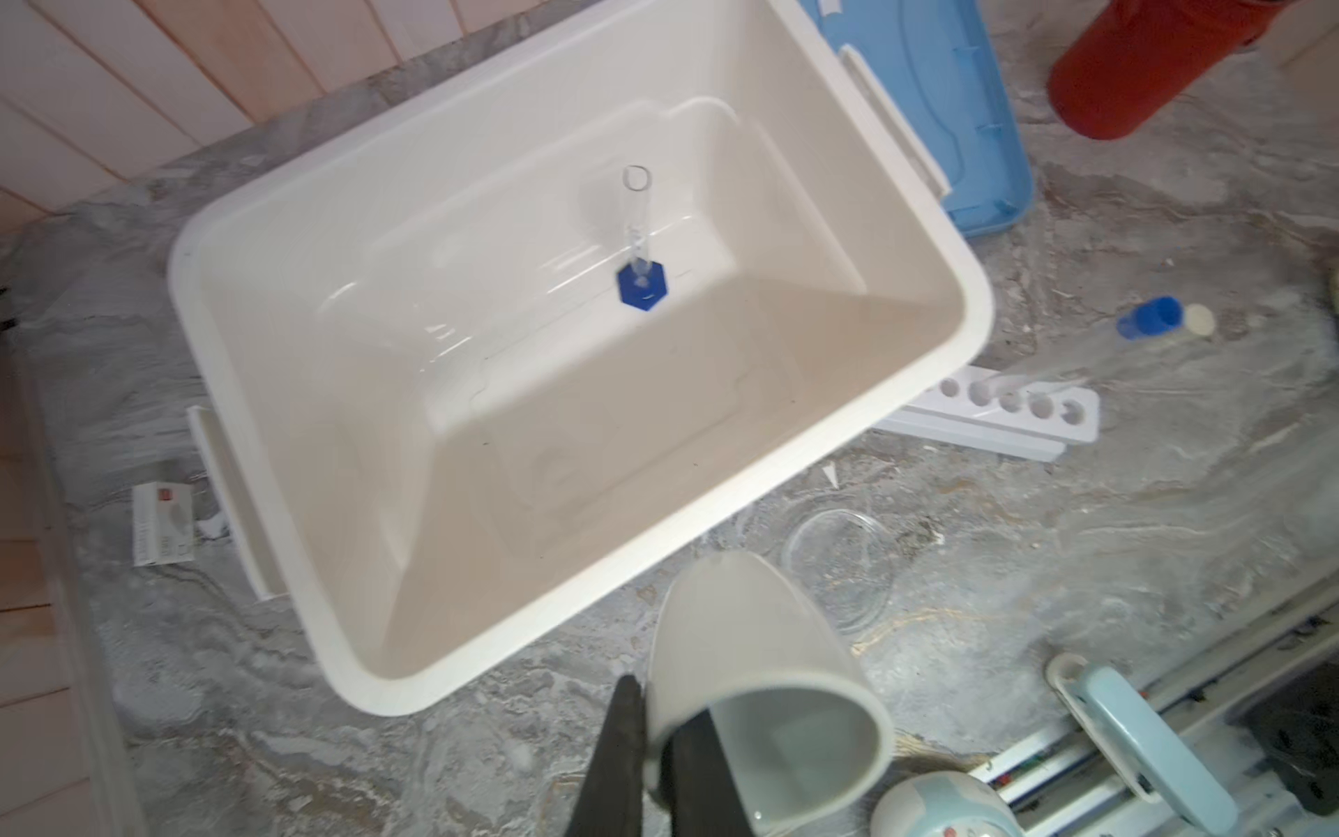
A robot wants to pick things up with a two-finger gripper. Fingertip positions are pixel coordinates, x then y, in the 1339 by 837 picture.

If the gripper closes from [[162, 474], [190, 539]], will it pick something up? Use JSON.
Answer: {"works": false, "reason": "finger_hits_object"}

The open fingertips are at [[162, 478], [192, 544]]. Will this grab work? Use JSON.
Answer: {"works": false, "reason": "finger_hits_object"}

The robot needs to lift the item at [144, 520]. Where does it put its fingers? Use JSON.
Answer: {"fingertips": [[157, 472], [197, 578]]}

